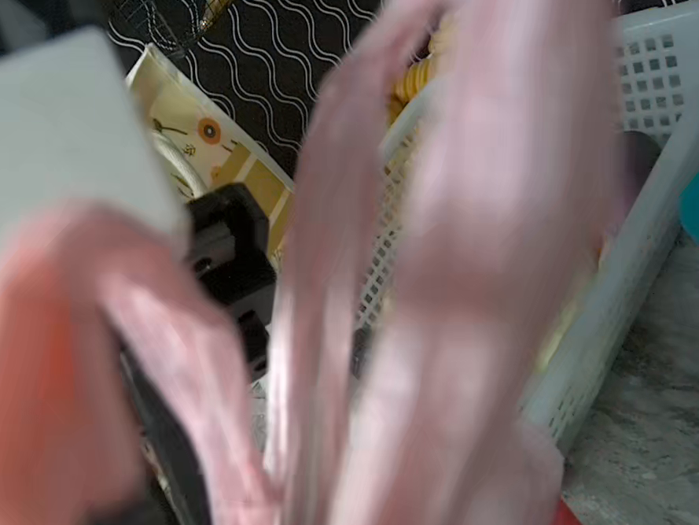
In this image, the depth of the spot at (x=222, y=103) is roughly 71.2 centimetres.
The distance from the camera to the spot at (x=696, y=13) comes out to 40.0 centimetres.
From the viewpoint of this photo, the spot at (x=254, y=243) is 15.0 centimetres away.
